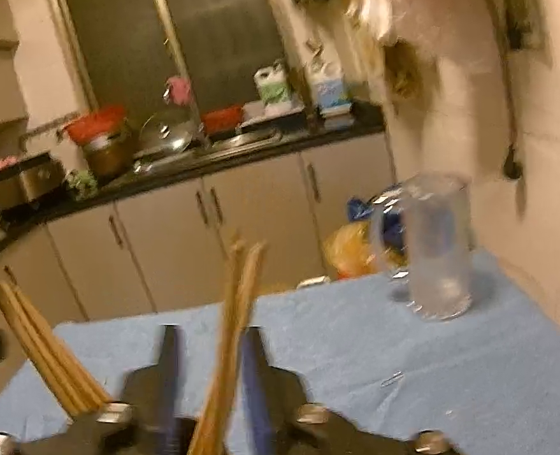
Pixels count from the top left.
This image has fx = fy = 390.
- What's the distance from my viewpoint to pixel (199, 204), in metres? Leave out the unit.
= 1.44
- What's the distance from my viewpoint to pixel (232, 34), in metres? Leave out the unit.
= 1.82
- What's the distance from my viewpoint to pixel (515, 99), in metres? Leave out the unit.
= 0.52
